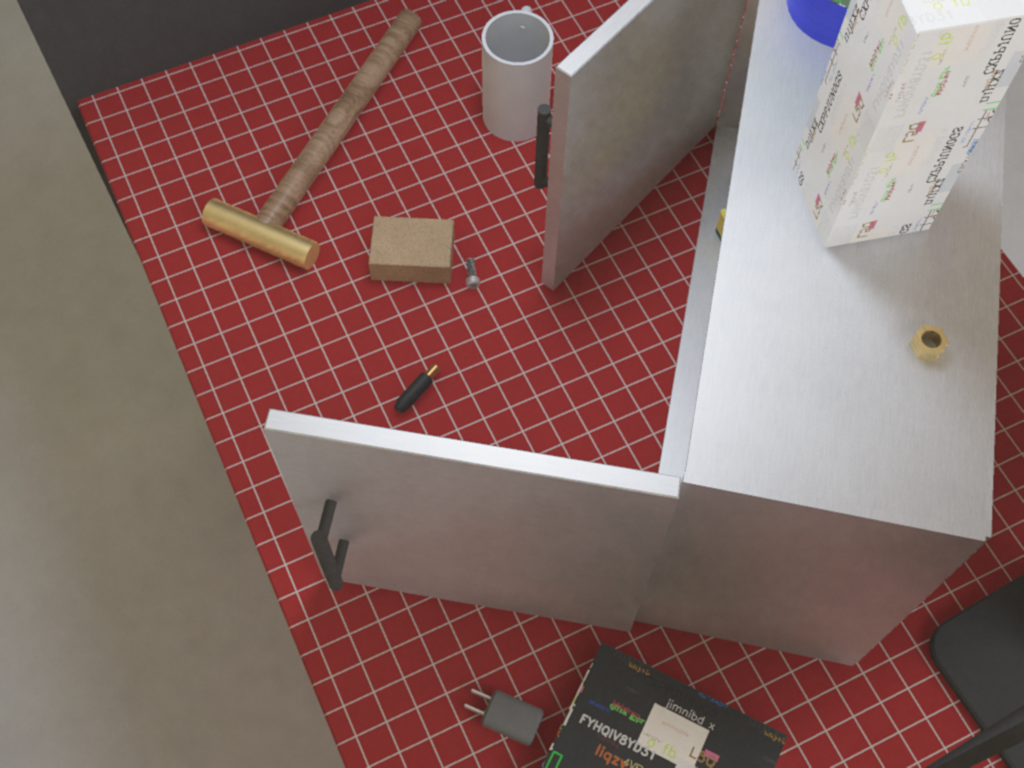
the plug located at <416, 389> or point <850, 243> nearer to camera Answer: Point <850, 243>
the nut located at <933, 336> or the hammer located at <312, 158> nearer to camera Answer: The nut
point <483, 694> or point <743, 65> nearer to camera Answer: Point <483, 694>
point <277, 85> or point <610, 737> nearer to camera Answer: Point <610, 737>
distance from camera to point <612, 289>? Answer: About 112.8cm
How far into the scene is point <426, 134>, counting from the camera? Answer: About 120.6cm
